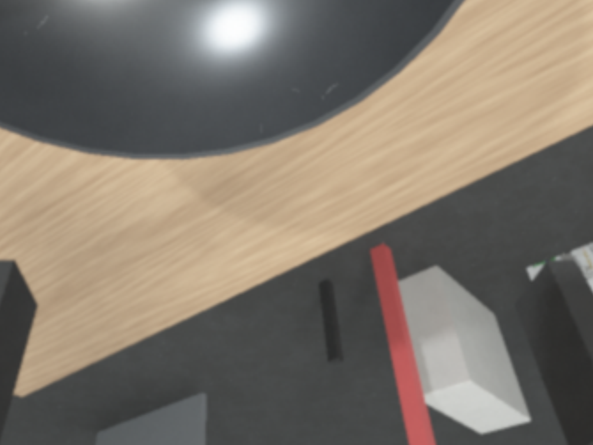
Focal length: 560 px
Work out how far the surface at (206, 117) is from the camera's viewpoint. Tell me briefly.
The surface at (206, 117) is at a depth of 0.209 m.
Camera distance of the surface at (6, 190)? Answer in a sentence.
From the viewpoint of this photo, the surface at (6, 190) is 0.314 m away.
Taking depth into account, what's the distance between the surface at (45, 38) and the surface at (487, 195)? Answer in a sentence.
The direct distance between the surface at (45, 38) and the surface at (487, 195) works out to 1.734 m.
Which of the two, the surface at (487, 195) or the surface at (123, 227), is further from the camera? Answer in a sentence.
Between the surface at (487, 195) and the surface at (123, 227), the more distant from the lens is the surface at (487, 195).
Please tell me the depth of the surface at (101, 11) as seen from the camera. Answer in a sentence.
As far as I can tell, the surface at (101, 11) is 0.206 m from the camera.
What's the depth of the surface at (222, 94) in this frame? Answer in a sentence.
The surface at (222, 94) has a depth from the camera of 0.211 m.
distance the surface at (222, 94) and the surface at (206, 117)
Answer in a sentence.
A string stretched from the surface at (222, 94) to the surface at (206, 117) would measure 0.011 m.
